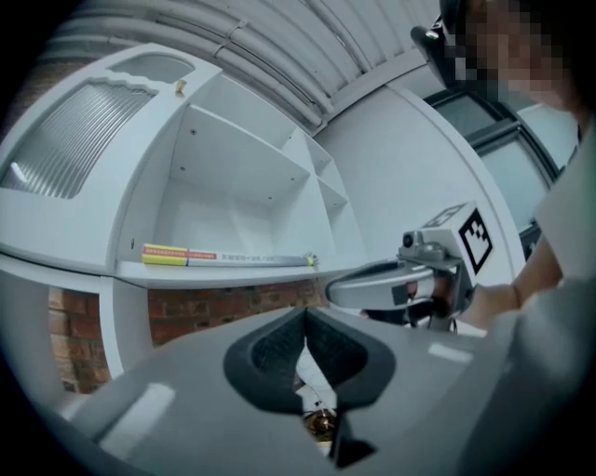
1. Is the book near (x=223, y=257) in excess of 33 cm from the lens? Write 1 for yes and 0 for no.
0
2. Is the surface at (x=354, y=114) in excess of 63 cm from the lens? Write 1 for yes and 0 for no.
1
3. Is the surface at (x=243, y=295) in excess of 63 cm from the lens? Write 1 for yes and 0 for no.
0
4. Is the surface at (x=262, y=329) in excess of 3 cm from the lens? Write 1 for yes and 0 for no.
1
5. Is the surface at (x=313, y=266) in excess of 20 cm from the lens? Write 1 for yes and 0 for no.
1
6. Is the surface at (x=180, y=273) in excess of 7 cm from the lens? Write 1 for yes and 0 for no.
1
